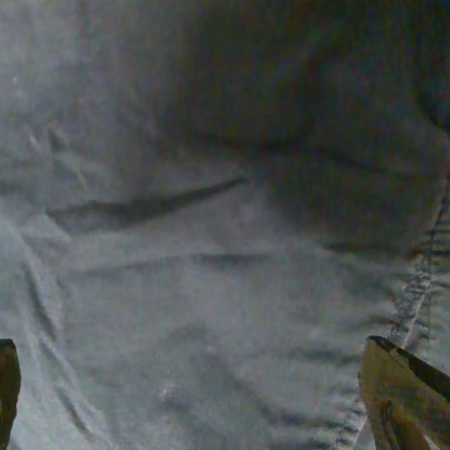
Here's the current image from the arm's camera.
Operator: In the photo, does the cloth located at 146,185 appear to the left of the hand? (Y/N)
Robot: Y
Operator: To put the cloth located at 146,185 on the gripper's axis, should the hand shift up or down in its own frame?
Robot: up
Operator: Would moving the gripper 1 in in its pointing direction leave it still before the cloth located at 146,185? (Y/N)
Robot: Y
